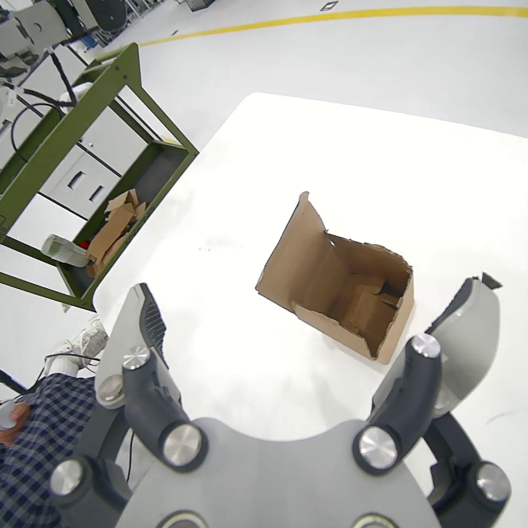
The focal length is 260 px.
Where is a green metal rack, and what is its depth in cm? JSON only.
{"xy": [158, 167], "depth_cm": 105.0}
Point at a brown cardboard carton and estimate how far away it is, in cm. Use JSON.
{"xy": [354, 291], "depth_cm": 30.6}
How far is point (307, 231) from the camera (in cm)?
20.7
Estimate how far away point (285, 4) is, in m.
2.102
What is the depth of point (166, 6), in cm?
383.4
